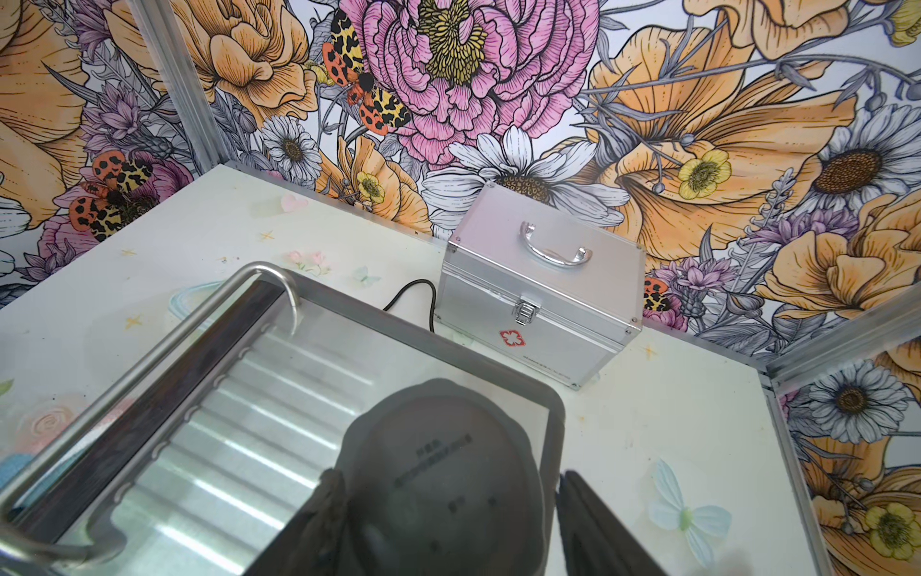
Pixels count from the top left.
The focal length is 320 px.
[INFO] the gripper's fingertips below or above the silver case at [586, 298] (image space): Below
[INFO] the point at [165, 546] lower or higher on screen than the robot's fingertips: Lower
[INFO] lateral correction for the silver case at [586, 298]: Right
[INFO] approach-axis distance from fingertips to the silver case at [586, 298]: 29.8cm
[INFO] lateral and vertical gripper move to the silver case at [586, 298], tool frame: 16.4cm to the right, 8.8cm down
